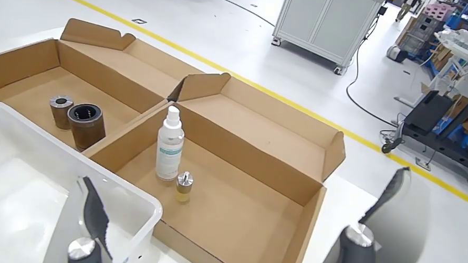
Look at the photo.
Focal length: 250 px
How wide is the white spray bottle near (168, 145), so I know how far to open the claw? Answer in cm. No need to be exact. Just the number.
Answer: 4
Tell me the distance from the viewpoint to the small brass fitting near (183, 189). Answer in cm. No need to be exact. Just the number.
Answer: 39
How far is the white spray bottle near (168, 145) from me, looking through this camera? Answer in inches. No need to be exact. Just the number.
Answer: 15
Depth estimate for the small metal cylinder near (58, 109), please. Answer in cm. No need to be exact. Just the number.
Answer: 43
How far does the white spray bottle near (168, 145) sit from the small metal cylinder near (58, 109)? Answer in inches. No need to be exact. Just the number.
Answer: 9
